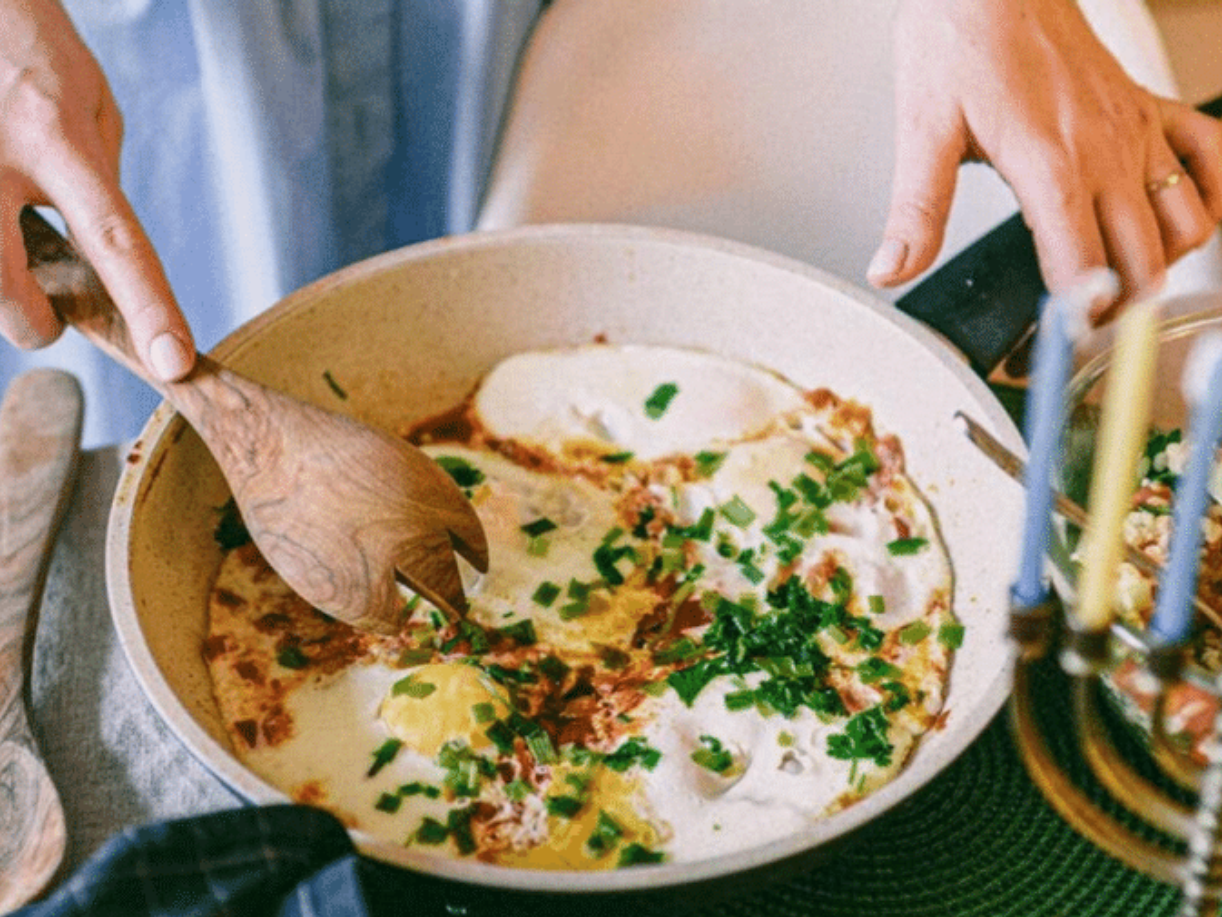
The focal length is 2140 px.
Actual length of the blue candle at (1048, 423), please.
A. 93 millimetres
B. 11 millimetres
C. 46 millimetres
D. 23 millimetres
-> A.
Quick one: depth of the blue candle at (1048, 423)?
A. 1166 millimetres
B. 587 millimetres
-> B.
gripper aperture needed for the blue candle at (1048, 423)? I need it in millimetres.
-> 9 millimetres.
